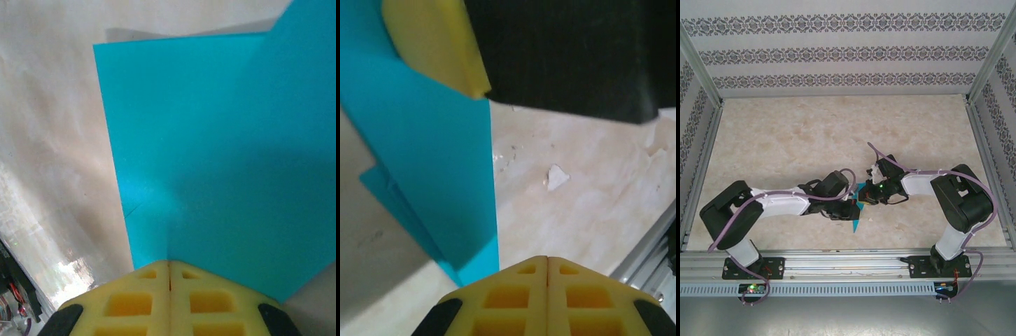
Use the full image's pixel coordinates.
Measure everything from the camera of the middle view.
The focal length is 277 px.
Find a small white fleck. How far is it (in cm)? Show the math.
Pixel: (555, 177)
Opposite edges: (546, 186), (562, 170)
Size in the image = sqrt((562 - 546)^2 + (186 - 170)^2) = 23 px
True size ≈ 1.2 cm
Depth = focal length * true size / size in the image = 277 * 1.2 / 23 = 14.5 cm
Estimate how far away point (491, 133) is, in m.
0.105
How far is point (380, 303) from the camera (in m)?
0.091
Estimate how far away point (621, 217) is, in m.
0.190
